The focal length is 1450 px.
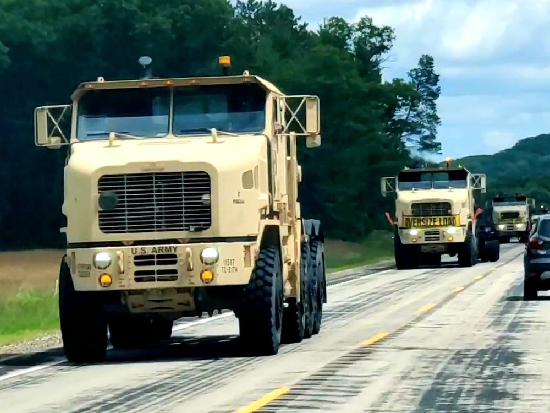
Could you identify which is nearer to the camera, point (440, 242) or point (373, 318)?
point (373, 318)

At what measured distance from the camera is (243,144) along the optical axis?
17.2 meters

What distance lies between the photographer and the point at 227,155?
16.8m

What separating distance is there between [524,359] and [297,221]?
4262mm

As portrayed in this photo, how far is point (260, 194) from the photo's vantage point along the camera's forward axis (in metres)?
17.0

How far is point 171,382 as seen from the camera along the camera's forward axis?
1435 cm

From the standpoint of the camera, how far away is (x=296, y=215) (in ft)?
63.4

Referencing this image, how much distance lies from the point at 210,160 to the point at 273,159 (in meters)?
1.43

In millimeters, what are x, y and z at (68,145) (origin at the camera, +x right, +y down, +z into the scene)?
(-2544, -755, 17875)

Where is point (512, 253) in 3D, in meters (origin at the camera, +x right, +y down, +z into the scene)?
(9.60, 1.90, 58.56)

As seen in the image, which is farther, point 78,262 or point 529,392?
point 78,262

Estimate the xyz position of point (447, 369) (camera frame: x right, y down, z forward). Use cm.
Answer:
(179, 169, 1503)

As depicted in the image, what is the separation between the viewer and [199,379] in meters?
14.5

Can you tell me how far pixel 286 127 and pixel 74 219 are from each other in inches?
121

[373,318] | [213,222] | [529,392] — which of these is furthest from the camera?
[373,318]

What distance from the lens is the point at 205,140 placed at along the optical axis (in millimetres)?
17391

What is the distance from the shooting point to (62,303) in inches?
666

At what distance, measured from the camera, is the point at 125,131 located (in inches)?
697

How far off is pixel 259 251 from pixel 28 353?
3978 millimetres

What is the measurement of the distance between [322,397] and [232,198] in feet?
13.9

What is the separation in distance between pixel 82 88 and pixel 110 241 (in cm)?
221

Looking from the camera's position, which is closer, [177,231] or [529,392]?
[529,392]

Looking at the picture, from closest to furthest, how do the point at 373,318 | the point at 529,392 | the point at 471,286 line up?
the point at 529,392 → the point at 373,318 → the point at 471,286
